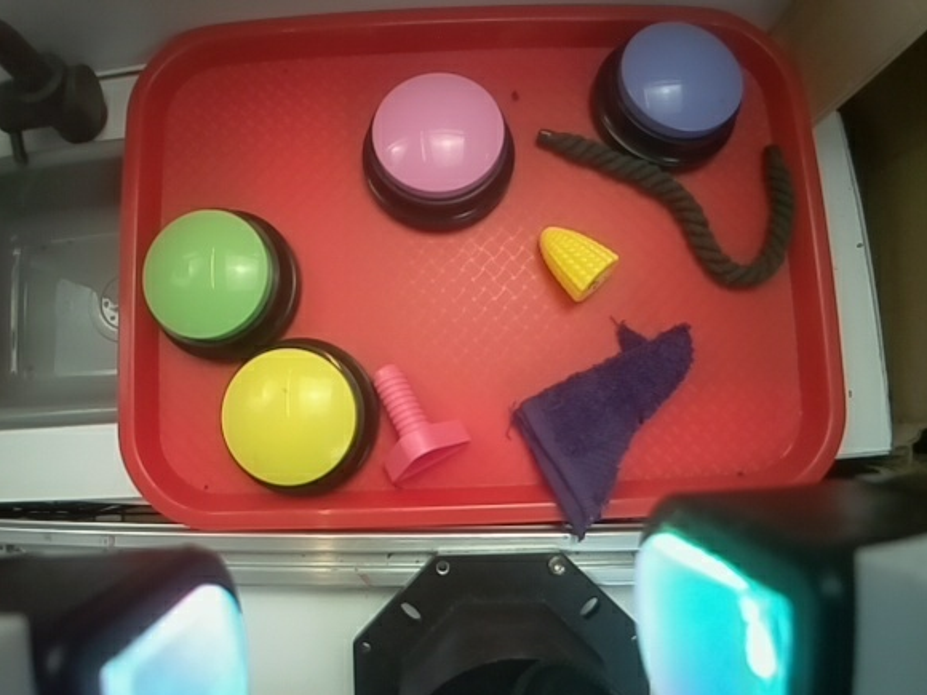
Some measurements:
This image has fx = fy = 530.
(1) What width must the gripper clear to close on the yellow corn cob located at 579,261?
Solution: approx. 2.7 cm
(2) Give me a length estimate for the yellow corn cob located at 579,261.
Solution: approx. 4.2 cm
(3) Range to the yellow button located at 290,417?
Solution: approx. 26.8 cm
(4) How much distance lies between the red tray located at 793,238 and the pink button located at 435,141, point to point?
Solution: approx. 21.5 cm
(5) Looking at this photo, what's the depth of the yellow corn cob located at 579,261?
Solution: approx. 27.2 cm
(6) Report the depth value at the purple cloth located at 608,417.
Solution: approx. 28.1 cm
